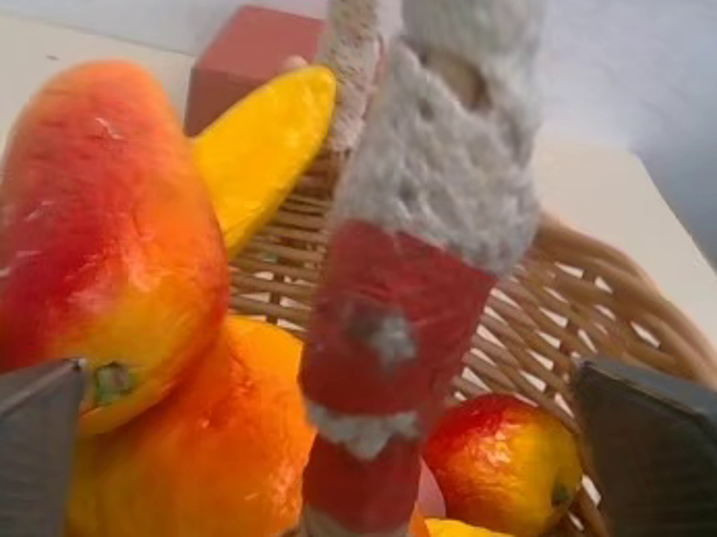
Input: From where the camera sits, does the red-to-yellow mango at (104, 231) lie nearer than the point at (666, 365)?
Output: yep
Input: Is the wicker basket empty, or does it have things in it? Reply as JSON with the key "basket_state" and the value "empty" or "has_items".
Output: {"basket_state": "has_items"}
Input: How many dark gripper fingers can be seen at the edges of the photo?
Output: There are two dark gripper fingers, one on each side.
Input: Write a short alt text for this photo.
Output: A close-up from between two gripper fingers of a red and grey-white object in front of colourful fruit and a wicker basket.
